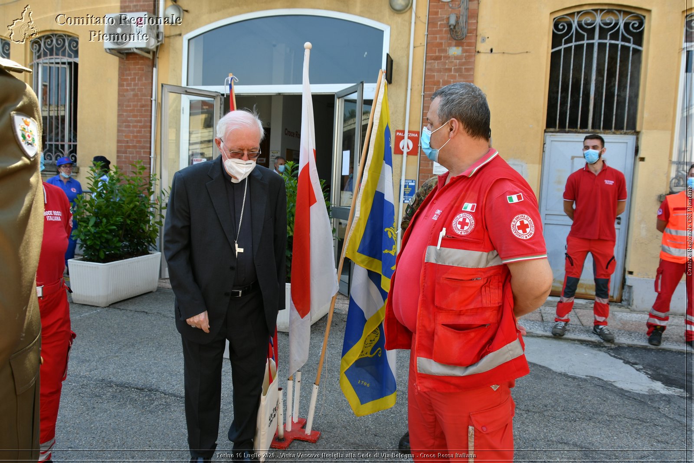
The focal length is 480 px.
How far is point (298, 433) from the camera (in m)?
3.244
